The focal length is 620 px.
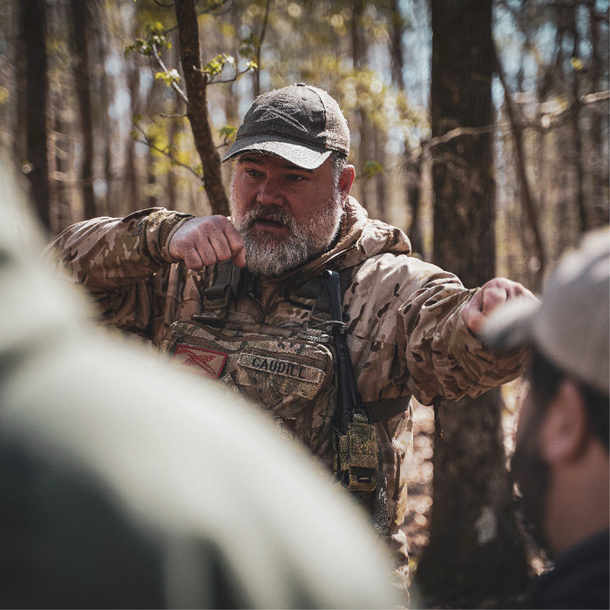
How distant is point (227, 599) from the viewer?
0.59m

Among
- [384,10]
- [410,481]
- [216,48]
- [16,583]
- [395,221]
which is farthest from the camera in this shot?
[395,221]

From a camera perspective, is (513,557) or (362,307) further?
(513,557)

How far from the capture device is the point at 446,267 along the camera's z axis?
4715 millimetres

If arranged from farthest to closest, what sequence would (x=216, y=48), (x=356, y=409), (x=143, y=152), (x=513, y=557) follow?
(x=143, y=152)
(x=216, y=48)
(x=513, y=557)
(x=356, y=409)

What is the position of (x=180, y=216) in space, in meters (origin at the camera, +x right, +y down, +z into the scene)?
(-0.51, -0.37, 2.56)

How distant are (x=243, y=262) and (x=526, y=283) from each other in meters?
12.9

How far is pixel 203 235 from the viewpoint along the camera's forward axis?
7.63 feet

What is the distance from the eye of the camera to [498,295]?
176 cm

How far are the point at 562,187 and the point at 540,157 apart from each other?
619 cm

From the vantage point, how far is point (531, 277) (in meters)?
13.9

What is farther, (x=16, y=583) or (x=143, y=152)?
(x=143, y=152)

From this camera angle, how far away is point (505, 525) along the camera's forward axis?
197 inches

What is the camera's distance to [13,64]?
10.1 meters

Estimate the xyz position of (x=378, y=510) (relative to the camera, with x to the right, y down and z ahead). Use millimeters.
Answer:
(280, 780, 2344)

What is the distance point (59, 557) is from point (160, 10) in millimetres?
7432

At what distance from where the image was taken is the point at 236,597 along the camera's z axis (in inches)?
23.5

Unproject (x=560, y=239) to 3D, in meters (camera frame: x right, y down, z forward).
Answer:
(8.11, -2.09, 19.56)

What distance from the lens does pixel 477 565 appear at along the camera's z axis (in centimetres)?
487

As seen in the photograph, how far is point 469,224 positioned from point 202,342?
2.89 meters

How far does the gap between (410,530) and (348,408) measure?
4205 millimetres

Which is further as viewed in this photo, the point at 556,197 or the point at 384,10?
the point at 556,197

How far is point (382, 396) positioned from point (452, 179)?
286 cm
